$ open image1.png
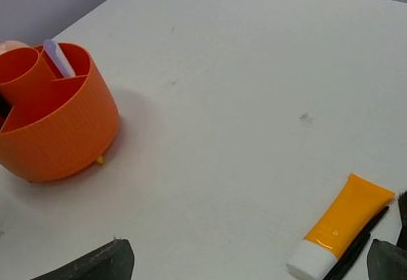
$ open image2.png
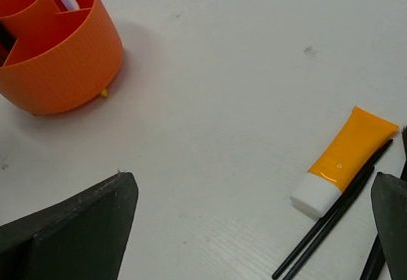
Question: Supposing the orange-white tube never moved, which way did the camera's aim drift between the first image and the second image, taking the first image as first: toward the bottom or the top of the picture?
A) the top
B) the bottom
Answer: B) the bottom

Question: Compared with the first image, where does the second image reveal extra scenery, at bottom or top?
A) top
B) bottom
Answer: B) bottom

